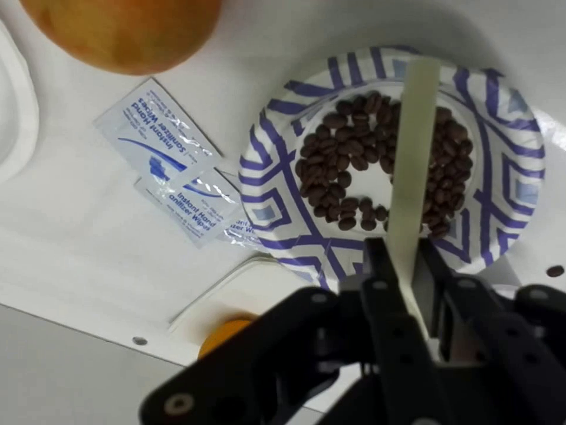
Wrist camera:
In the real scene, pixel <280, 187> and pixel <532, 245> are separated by 16.9 centimeters, point to point.
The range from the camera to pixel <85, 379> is 39.6 centimeters.
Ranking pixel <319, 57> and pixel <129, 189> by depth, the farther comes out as pixel <129, 189>.
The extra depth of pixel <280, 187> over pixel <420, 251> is 8.5 centimeters.
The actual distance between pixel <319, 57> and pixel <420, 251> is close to 11.1 centimeters.
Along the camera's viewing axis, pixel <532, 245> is 26.7 centimeters out.
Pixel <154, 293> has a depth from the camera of 34.1 centimeters.
